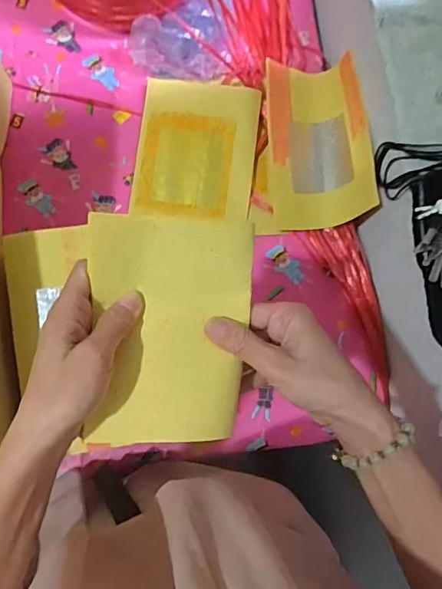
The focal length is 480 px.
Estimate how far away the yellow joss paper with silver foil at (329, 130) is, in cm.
65.5
